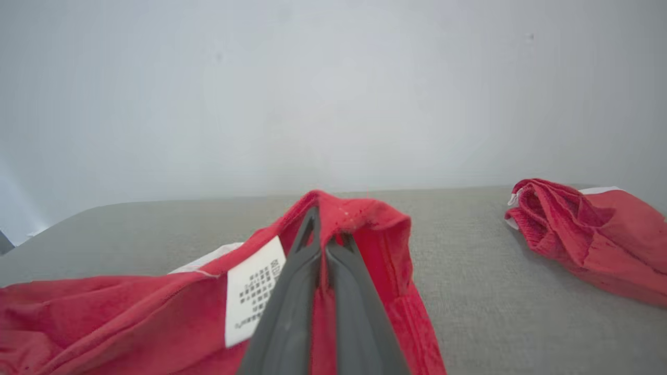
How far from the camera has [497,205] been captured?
340 mm

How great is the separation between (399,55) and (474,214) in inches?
12.66

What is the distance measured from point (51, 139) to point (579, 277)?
116.6 centimetres

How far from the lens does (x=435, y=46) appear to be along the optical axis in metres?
0.44

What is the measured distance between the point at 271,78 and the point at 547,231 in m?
0.52

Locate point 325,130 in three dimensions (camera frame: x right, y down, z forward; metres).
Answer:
(-0.016, -0.165, 0.550)

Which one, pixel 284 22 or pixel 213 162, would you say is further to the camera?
pixel 213 162

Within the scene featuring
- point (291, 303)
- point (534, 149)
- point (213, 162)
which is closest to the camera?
point (291, 303)

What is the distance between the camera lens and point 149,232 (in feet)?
1.27

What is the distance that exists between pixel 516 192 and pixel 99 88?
0.88m

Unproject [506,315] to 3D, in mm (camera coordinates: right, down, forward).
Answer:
(138, 86, 198)

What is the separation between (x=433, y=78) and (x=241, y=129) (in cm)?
41.6

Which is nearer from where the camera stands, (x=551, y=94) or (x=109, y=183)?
(x=551, y=94)

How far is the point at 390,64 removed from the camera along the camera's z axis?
1.540 feet

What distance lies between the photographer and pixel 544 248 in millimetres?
226

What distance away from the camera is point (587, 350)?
0.17m

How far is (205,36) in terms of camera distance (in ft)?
1.65

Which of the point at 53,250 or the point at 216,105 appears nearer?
the point at 53,250

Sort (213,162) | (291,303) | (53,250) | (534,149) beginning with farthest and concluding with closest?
(213,162) → (534,149) → (53,250) → (291,303)

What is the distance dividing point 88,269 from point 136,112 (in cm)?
45.6

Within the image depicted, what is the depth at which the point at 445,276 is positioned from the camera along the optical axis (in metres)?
0.24

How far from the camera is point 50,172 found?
764 millimetres

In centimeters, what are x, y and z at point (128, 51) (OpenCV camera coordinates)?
(-45.0, -34.2, 54.4)
